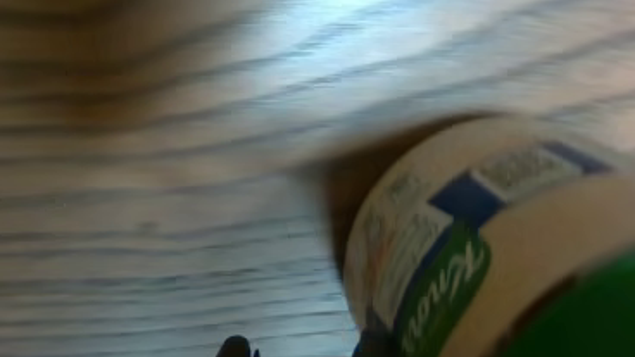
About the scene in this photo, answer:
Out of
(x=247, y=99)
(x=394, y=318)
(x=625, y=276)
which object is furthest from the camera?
(x=247, y=99)

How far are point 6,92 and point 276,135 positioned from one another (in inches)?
2.18

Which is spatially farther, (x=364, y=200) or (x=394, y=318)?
(x=364, y=200)

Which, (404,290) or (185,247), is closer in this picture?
(404,290)

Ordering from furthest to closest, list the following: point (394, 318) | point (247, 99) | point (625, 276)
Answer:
1. point (247, 99)
2. point (394, 318)
3. point (625, 276)

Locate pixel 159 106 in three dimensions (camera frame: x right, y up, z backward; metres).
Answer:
(-0.033, 0.015, -0.114)

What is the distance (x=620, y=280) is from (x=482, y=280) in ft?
0.06

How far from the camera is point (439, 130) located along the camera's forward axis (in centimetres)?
12.7

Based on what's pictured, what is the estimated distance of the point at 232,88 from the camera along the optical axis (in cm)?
11.6

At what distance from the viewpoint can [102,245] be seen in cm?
12.2

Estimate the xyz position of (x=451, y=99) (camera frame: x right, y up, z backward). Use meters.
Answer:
(0.029, 0.018, -0.125)

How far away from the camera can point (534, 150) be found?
4.04 inches

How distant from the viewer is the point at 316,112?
0.396ft

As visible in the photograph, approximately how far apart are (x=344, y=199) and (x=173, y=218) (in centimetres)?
3.8

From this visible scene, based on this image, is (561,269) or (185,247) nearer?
(561,269)

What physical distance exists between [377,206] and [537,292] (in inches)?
1.83

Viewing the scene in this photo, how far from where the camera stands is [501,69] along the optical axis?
12.5 cm

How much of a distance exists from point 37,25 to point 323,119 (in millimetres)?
60

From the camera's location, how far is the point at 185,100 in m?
0.12

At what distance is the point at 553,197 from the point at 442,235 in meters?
0.02

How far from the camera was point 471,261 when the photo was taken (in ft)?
0.28

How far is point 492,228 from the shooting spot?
0.09 metres

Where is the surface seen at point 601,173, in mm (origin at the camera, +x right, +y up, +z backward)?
(45, 1, -91)
